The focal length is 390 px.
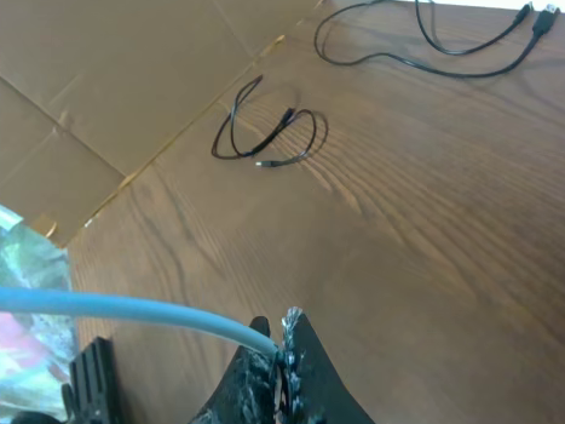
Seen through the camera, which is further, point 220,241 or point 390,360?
point 220,241

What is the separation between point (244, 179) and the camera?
24.75 inches

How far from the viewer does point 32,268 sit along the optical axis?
2.782 ft

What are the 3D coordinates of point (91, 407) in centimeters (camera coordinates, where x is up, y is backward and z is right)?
(-24.3, -47.6, -23.8)

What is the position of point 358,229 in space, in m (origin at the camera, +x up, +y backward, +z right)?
(-0.020, -0.457, 0.088)

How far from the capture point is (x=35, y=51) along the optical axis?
0.663 m

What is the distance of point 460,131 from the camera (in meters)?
0.463

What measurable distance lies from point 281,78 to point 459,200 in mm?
463

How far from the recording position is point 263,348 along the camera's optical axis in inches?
2.99

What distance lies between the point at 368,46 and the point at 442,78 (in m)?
0.182

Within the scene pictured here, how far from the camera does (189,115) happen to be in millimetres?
847

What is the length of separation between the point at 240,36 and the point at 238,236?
1.571 ft

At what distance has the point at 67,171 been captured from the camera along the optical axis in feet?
2.556

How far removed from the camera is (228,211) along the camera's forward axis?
60.6 cm

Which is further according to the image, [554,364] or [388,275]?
[388,275]

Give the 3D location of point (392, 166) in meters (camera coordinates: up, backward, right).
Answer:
(0.056, -0.486, 0.135)

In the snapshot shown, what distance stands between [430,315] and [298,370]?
0.328 meters

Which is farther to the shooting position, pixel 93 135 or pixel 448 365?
pixel 93 135

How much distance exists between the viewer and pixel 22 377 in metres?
0.961

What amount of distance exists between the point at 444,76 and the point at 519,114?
127 millimetres

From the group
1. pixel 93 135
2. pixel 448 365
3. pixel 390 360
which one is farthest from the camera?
pixel 93 135

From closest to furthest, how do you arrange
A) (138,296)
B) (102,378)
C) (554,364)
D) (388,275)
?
(554,364)
(388,275)
(102,378)
(138,296)

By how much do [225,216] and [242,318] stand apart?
0.601 feet
